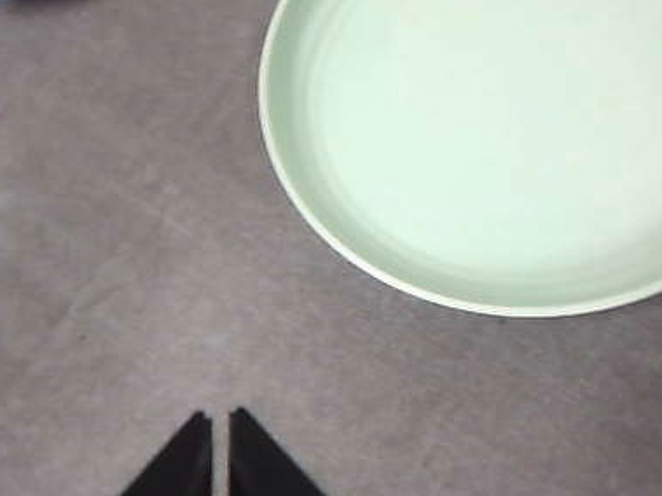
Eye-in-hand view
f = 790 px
The plate @ <517, 75> is located 25.6 centimetres from the end effector's fingertips.
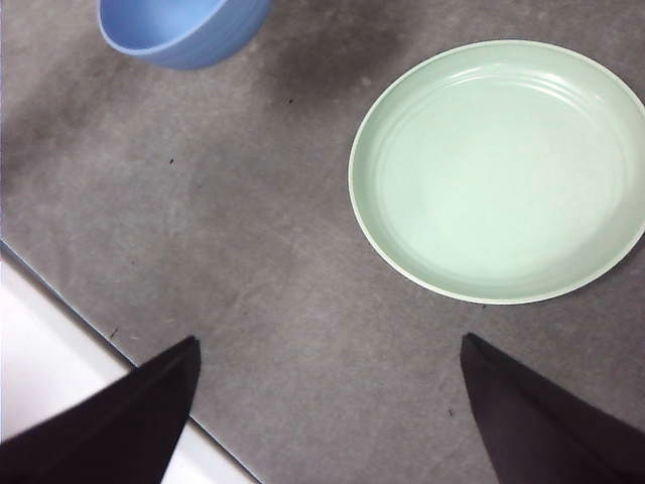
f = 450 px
The plate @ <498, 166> is located 25.5 centimetres from the end effector's fingertips.
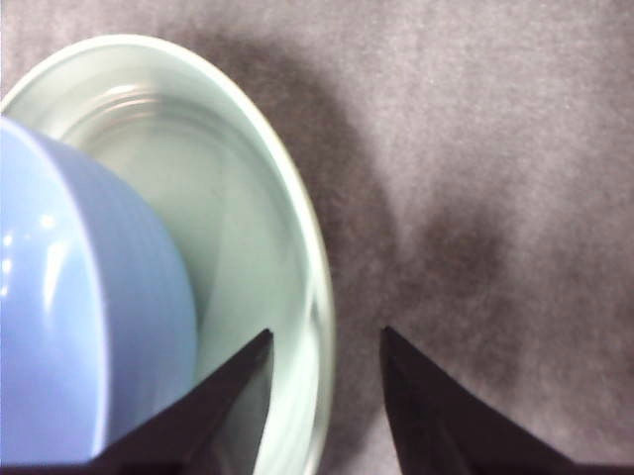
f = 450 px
The bowl @ <69, 298> is located 10.8 centimetres from the end effector's fingertips.
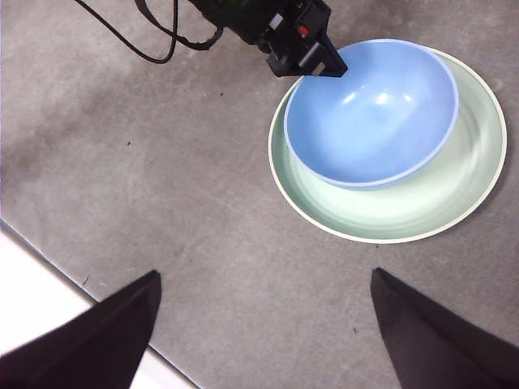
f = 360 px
The plate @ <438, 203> is located 23.8 centimetres from the end effector's fingertips.
